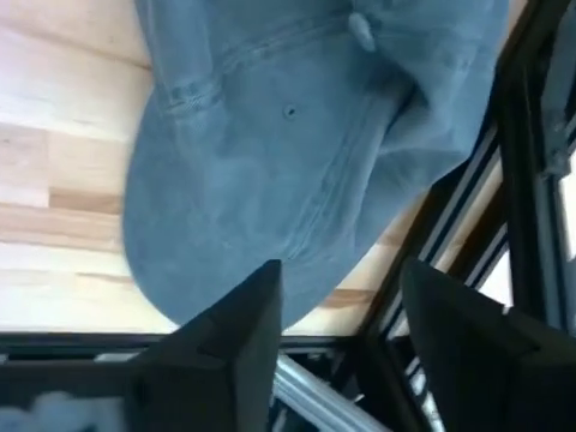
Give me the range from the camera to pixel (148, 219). 227mm.
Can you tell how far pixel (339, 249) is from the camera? Somewhere near 231mm.
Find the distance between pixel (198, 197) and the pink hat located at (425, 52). This photo doesn't show any pink hat.
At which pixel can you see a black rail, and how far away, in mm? (533, 180), 222mm
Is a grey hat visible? Yes
